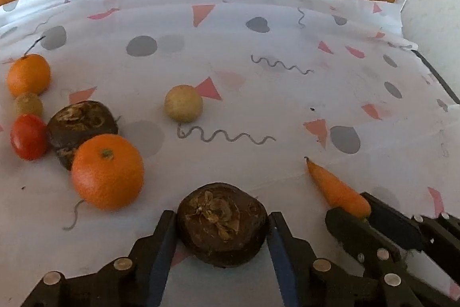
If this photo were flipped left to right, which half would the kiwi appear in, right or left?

Right.

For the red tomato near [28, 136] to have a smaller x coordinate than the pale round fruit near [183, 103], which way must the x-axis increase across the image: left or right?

Right.

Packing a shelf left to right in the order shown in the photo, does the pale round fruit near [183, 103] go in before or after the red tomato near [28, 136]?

After.

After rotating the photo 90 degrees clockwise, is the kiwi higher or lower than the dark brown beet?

Higher.

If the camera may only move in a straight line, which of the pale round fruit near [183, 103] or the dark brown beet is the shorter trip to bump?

The dark brown beet.

